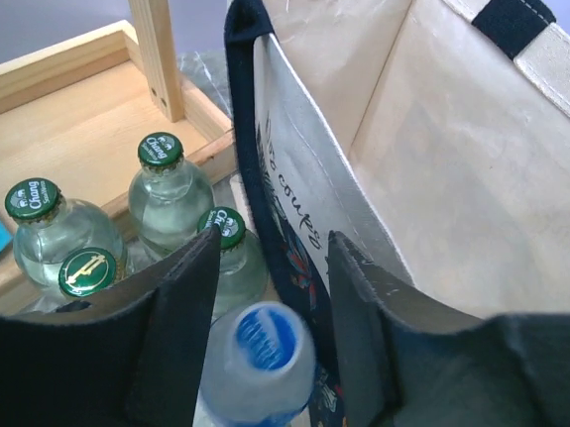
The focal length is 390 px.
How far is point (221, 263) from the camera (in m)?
0.23
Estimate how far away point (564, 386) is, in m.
0.03
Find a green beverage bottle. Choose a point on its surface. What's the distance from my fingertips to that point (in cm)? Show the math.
Where the fingertips would meet: at (273, 237), depth ≈ 14.9 cm
Green beverage bottle: at (170, 194), depth ≈ 26.0 cm
Forward = object depth − fingertip depth = 26.0 − 14.9 = 11.1 cm
Right of the fingertips ≈ -7.4 cm
Down from the fingertips ≈ -1.6 cm
Total distance = √(forward² + right² + down²) = √(11.1² + (-7.4)² + (-1.6)²) = 13.4 cm
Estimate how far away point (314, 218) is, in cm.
17.9
